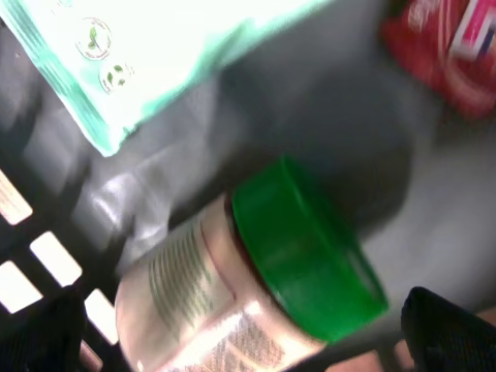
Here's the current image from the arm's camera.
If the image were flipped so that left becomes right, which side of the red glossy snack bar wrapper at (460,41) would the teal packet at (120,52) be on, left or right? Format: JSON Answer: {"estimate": "right"}
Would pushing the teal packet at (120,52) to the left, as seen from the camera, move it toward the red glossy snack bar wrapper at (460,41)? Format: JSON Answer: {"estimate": "no"}
